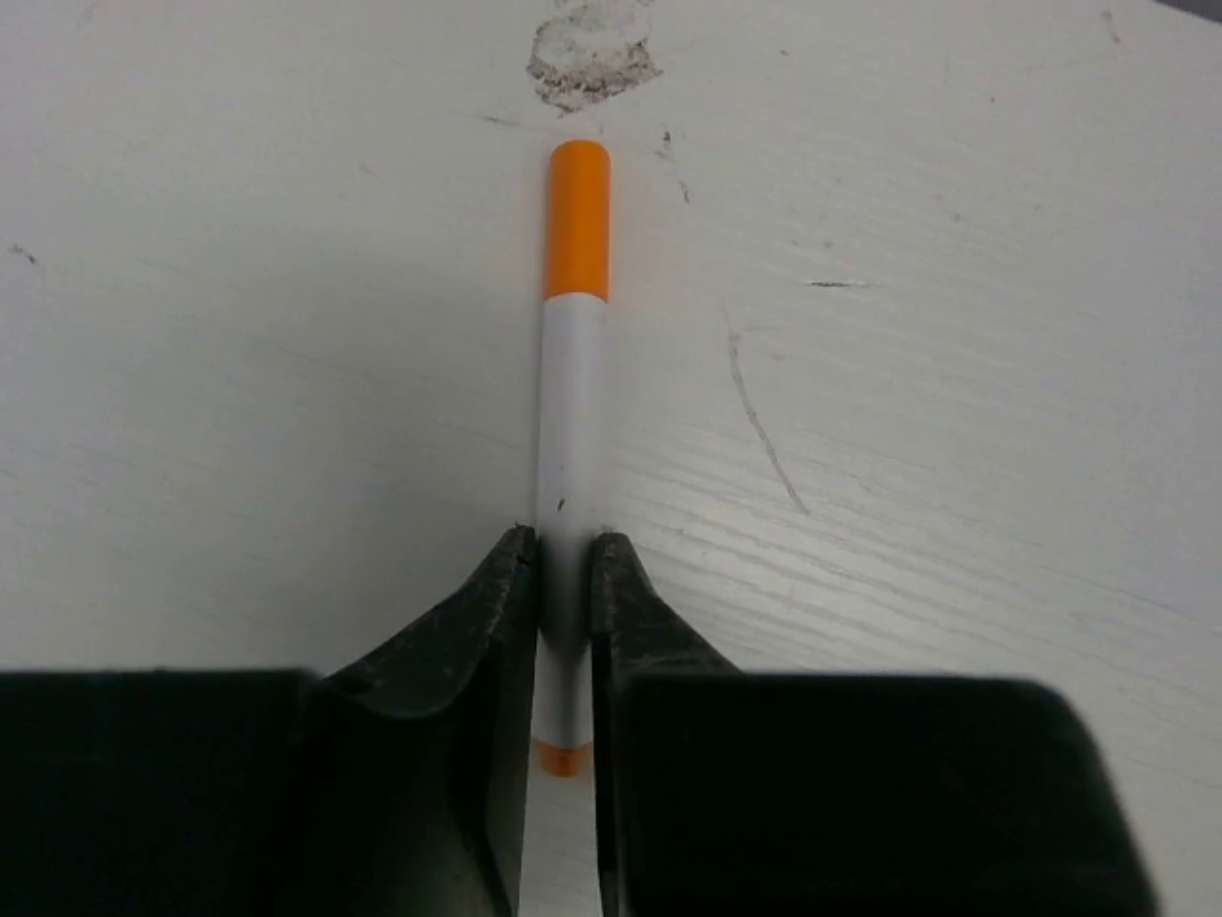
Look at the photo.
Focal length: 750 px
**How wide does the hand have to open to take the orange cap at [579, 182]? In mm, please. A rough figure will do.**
12 mm

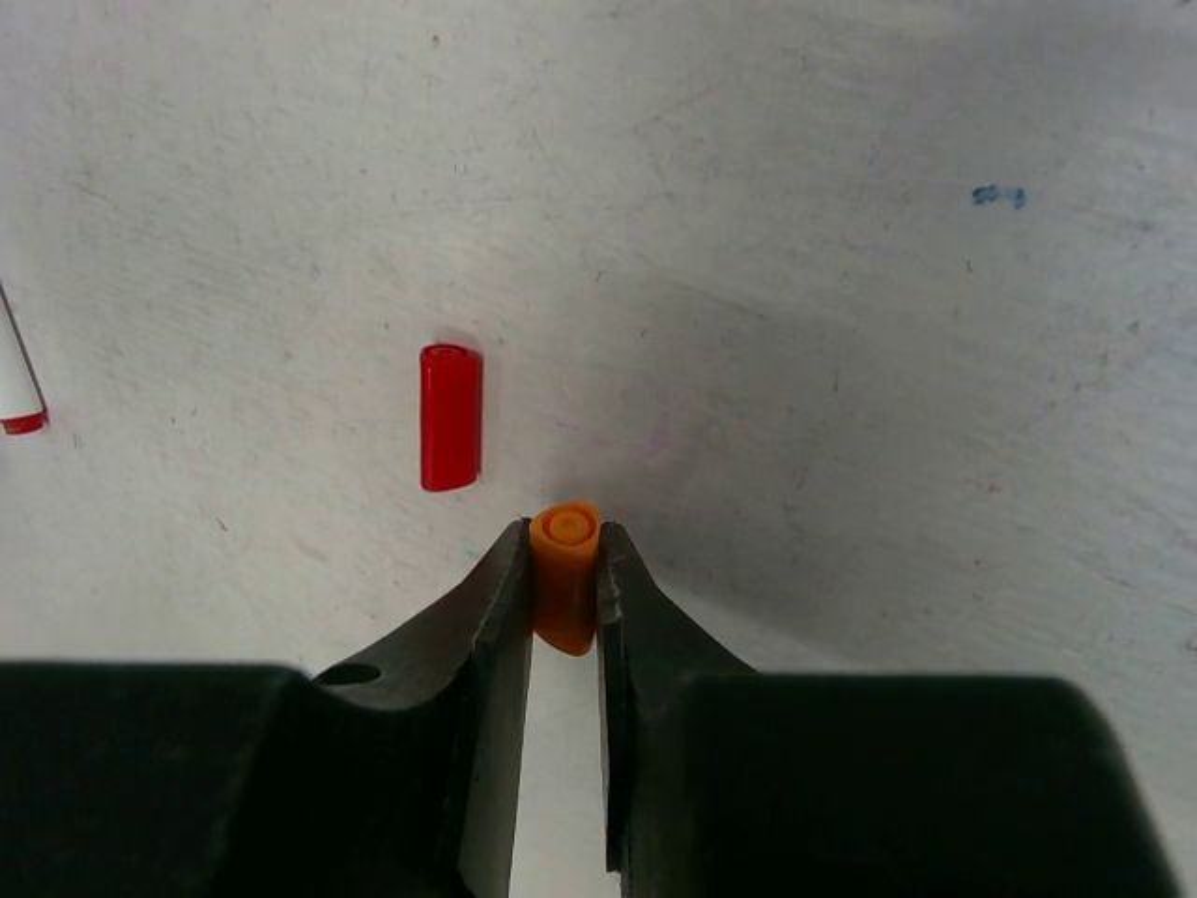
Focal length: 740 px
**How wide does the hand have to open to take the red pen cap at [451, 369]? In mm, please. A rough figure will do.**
12 mm

